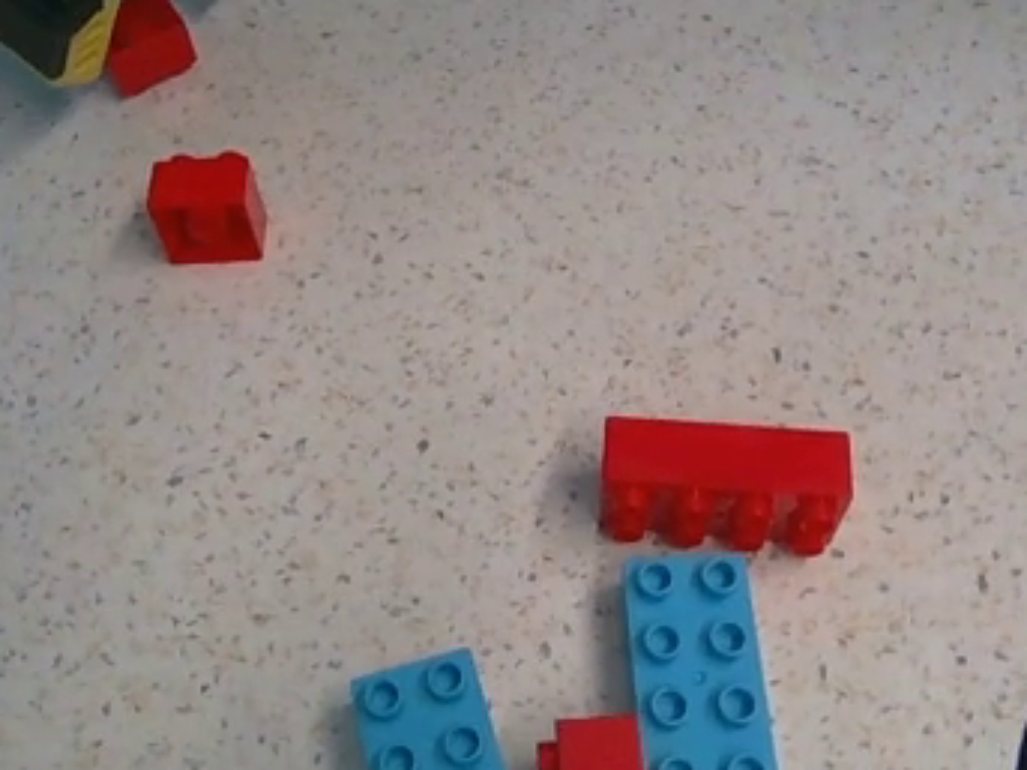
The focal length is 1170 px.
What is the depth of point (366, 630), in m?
0.316
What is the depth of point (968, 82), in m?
0.409
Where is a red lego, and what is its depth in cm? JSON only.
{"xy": [750, 489], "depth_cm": 29.8}
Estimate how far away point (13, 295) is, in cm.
39.0
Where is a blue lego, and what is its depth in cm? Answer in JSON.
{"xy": [435, 768], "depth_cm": 27.7}
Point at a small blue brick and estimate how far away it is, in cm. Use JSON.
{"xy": [708, 744], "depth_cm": 27.4}
